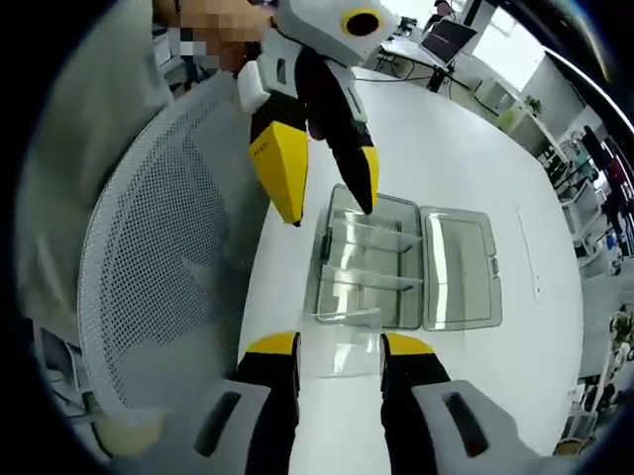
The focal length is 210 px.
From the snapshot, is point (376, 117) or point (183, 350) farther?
point (376, 117)

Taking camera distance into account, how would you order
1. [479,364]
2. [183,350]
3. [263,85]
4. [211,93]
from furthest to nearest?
1. [479,364]
2. [211,93]
3. [183,350]
4. [263,85]

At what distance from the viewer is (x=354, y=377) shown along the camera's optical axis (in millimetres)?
209

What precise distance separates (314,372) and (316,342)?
0.122 feet

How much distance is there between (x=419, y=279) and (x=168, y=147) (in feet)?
1.007

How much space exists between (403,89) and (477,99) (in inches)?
167.30

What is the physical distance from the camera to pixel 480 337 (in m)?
0.251

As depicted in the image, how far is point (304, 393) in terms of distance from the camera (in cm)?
19.3

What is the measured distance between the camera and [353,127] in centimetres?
13.3

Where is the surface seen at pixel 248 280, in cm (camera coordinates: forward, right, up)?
(24.6, -10.8, -5.1)

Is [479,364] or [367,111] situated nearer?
[479,364]

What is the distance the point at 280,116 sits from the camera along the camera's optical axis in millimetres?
81

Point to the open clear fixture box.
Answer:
(367,259)

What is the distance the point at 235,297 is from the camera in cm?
23.4

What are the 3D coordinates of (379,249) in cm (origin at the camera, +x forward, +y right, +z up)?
(27.8, 6.3, -1.3)

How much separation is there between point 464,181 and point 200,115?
0.490 m

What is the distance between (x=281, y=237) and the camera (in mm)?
265

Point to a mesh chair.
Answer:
[158, 247]

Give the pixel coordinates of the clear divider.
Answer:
[349,348]

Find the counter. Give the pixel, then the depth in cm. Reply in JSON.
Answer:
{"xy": [466, 149], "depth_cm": 44.7}

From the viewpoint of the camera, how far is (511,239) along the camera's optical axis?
35.0 centimetres
